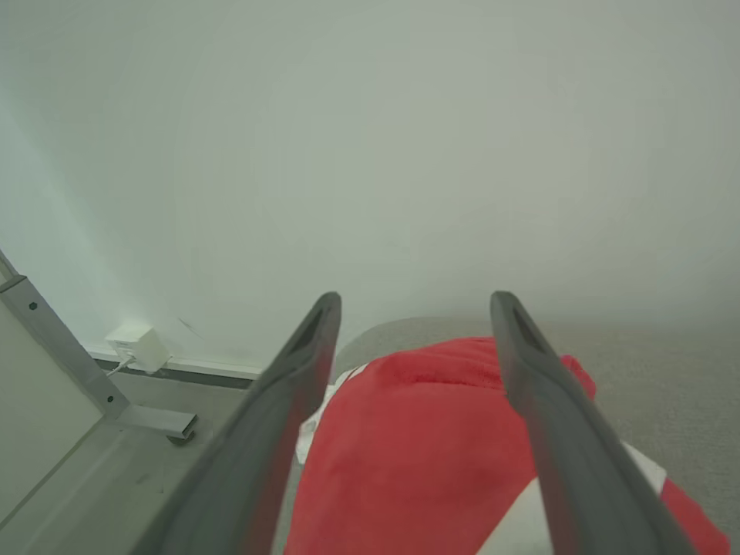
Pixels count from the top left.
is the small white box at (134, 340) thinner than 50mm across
no
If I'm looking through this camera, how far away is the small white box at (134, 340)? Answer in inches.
29.3
